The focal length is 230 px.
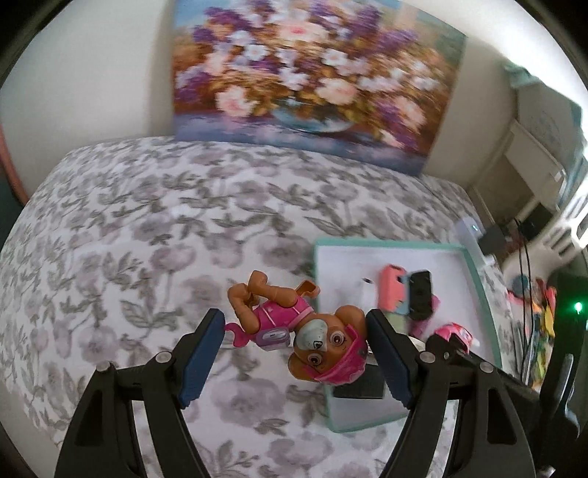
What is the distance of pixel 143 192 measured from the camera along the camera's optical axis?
0.338m

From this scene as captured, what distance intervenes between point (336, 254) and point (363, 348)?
21.1cm

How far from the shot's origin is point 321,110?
1.260 feet

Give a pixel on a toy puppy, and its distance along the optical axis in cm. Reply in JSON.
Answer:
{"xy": [294, 327], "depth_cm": 11.0}

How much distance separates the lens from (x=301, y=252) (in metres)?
0.307

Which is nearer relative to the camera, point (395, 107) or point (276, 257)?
point (276, 257)

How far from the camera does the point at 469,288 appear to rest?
1.005 feet

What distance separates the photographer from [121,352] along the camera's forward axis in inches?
7.73

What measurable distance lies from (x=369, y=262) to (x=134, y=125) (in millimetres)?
686

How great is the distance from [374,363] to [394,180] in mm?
381

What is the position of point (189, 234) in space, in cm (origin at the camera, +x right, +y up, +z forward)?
(-14.9, 2.7, 30.1)

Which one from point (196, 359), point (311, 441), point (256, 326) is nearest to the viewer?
point (196, 359)

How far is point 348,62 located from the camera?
0.985ft

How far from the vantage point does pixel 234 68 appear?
0.320 m

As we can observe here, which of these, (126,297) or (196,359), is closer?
(196,359)

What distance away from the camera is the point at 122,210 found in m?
0.311

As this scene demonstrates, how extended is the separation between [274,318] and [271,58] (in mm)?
445

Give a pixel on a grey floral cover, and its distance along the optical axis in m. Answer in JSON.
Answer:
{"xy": [128, 227], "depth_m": 0.291}

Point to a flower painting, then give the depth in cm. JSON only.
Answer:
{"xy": [312, 74], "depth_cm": 32.8}

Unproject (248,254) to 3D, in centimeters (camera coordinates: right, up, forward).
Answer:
(-5.9, -0.3, 29.6)
